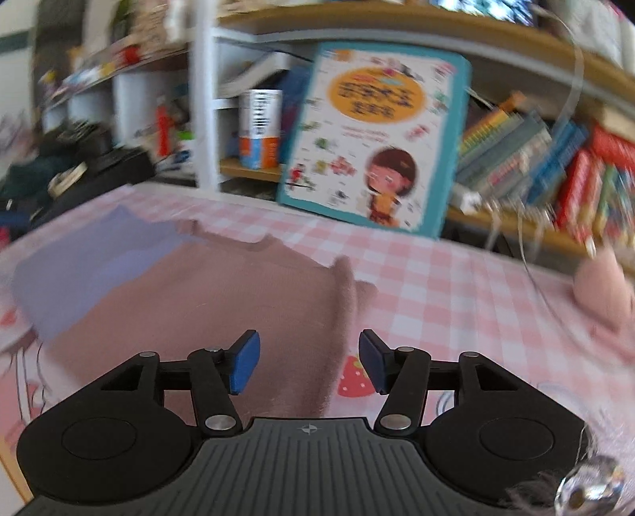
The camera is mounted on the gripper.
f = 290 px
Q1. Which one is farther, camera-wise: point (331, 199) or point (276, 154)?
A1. point (276, 154)

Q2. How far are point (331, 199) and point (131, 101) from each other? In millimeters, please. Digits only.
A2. 716

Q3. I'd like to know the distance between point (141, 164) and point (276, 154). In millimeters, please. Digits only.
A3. 352

